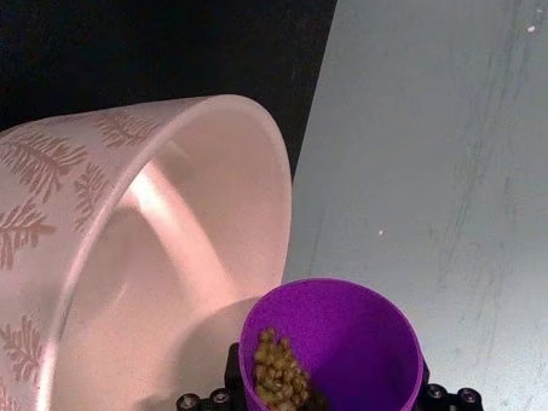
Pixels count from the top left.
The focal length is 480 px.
[request] Tell me the distance from the viewpoint to the spot at pixel (374, 134). Give it in millimeters.
[reply] 704 mm
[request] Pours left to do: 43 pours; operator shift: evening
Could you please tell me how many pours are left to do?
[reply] There are 43 pours left to do.
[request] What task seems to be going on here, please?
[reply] It looks like small brownish pieces in a cup are being moved to or from a pink bowl.
[request] Need to know the nearer one: the spot at pixel (526, 310) or the spot at pixel (221, 12).
[reply] The spot at pixel (221, 12)
[request] What's the range from the camera to the spot at (280, 372), in millimeters?
[reply] 161 mm
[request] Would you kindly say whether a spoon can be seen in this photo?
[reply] No, none is visible.
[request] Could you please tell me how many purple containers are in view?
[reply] There is one purple container in view.
